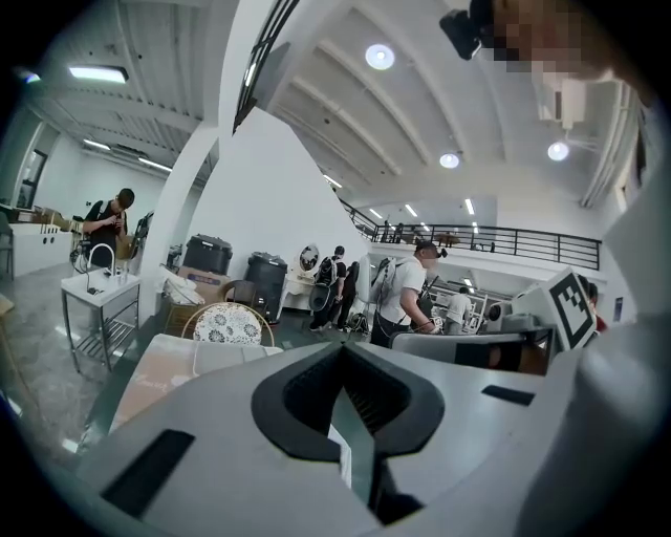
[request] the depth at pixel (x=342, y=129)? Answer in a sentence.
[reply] Pixel (x=342, y=129) has a depth from the camera of 4.65 meters.
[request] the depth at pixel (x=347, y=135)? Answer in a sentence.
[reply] Pixel (x=347, y=135) has a depth from the camera of 4.88 meters.
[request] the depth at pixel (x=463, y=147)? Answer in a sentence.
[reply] Pixel (x=463, y=147) has a depth from the camera of 3.44 meters.
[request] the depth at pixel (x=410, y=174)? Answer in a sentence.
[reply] Pixel (x=410, y=174) has a depth from the camera of 5.65 meters.
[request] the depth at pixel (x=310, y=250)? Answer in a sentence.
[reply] Pixel (x=310, y=250) has a depth from the camera of 3.22 meters.
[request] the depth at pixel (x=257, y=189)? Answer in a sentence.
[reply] Pixel (x=257, y=189) has a depth from the camera of 2.42 meters.
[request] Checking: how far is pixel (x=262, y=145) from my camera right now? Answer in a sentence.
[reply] The distance between the lens and pixel (x=262, y=145) is 2.30 meters.
